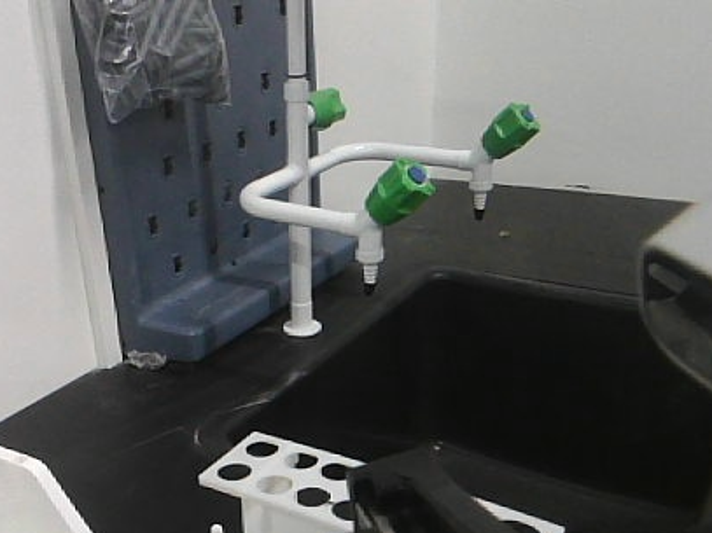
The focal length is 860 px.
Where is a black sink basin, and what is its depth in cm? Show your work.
Location: (543, 380)
Edges: (478, 454), (505, 280)
Size in pixels = √((505 − 478)² + (454 − 280)²) = 176 px
Actual size ≈ 22.5 cm
Depth = focal length × actual size ÷ size in pixels = 860 × 22.5 ÷ 176 = 109.9 cm
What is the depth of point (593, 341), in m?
0.994
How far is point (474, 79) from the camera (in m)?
1.463
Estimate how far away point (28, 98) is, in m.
0.801
